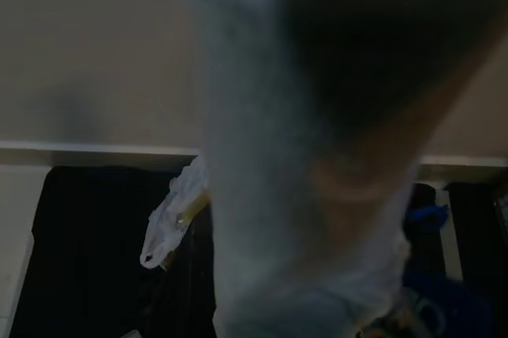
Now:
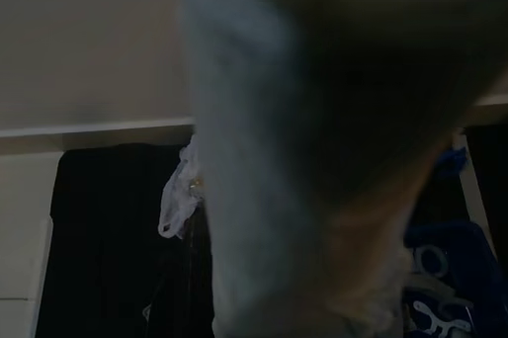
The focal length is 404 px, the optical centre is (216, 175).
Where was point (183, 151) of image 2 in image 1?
[173, 182]
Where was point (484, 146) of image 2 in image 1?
[465, 204]
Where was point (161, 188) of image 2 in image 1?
[147, 216]
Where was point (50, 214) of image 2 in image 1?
[32, 231]
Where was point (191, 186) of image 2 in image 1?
[178, 221]
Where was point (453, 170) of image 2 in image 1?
[434, 226]
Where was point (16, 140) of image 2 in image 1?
[4, 152]
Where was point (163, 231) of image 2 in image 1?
[145, 261]
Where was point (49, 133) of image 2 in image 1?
[40, 149]
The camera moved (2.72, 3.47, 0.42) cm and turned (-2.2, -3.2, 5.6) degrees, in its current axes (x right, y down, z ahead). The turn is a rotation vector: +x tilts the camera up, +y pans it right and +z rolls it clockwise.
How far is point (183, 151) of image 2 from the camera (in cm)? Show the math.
Match in image 1: (173, 182)
Lens distortion: small
Corrected for the turn = (173, 182) rotated by (2.2, 3.2, -5.6) degrees = (196, 170)
Shift in y = 170 − 151 = 19 px
Pixels from centre = 170 − 175 = -5 px
Depth = (focal length × move down − pixels from centre × move ahead) ÷ shift = (404 × 3.47 − (-5) × 0.42) ÷ 19 = (1401.88 − (-2.1)) ÷ 19 = 1403.98 ÷ 19 = 73.9 cm
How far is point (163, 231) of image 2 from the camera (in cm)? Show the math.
Match in image 1: (145, 261)
Lens distortion: small
Corrected for the turn = (145, 261) rotated by (2.2, 3.2, -5.6) degrees = (176, 250)
Shift in y = 250 − 231 = 19 px
Pixels from centre = 250 − 175 = 75 px
Depth = (focal length × move down − pixels from centre × move ahead) ÷ shift = (404 × 3.47 − 75 × 0.42) ÷ 19 = (1401.88 − 31.5) ÷ 19 = 1370.38 ÷ 19 = 72.1 cm
